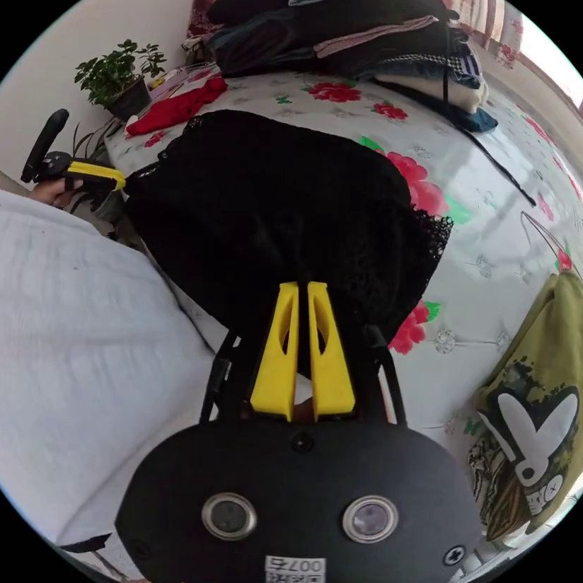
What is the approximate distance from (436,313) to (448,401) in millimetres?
114

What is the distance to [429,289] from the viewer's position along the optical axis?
0.709 ft

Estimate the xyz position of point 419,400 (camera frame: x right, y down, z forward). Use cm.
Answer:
(15.1, 13.0, 18.6)

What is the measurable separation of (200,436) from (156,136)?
725 mm

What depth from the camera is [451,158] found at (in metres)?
0.253

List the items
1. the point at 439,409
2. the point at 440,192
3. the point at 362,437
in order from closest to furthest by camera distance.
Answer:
the point at 362,437
the point at 439,409
the point at 440,192

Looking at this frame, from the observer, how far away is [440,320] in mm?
203

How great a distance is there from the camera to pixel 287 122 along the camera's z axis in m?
0.321

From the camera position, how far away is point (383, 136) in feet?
0.923

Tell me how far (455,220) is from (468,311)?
13.7 cm

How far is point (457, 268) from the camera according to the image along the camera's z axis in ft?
0.698

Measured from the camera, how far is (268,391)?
6.3 cm

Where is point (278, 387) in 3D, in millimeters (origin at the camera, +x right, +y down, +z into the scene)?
(-5, 33, 65)

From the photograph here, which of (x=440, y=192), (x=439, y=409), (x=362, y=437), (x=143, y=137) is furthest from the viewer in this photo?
(x=143, y=137)

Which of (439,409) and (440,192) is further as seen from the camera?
(440,192)

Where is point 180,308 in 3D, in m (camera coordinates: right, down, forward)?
(-0.166, 0.025, 0.270)

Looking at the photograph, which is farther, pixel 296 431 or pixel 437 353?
pixel 437 353

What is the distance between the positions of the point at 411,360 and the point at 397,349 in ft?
0.075

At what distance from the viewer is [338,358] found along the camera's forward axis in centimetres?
7.3

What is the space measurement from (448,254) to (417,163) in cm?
17.2

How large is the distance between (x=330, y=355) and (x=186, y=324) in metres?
0.239

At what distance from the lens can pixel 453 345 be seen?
0.194 metres

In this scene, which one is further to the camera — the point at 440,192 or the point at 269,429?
the point at 440,192
